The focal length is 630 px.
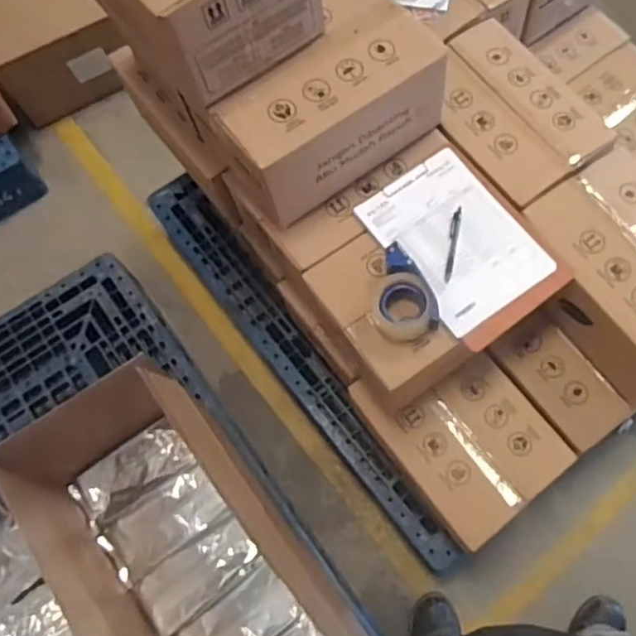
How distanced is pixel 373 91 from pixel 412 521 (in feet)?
2.644

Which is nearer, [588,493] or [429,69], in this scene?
[429,69]

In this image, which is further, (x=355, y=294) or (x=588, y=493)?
(x=588, y=493)

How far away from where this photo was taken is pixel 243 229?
1303 millimetres

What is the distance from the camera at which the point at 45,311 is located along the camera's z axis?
1.471 meters

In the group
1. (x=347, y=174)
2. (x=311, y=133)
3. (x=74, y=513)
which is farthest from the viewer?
(x=74, y=513)

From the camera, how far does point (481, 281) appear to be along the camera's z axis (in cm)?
101.0

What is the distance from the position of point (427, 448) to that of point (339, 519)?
0.426 meters

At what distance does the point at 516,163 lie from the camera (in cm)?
108.7

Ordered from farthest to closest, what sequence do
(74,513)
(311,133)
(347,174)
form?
(74,513) → (347,174) → (311,133)

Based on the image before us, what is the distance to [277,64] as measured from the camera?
39.29 inches

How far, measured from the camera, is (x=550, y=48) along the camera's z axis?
137.9 centimetres

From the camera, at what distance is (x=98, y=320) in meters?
1.469

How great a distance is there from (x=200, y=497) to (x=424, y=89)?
818 millimetres

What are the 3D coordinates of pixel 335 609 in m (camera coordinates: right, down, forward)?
(0.038, 0.452, 0.995)

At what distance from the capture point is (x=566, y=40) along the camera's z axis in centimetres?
137.0

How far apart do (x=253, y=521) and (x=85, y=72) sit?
128.9 cm

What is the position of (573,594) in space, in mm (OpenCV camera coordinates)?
(533, 567, 1246)

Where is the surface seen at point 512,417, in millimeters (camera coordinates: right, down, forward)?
(358, 180, 1104)

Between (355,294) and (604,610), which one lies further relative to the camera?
(604,610)

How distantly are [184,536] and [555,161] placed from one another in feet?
3.076

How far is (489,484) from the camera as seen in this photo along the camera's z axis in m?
1.069

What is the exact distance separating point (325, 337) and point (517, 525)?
570 millimetres
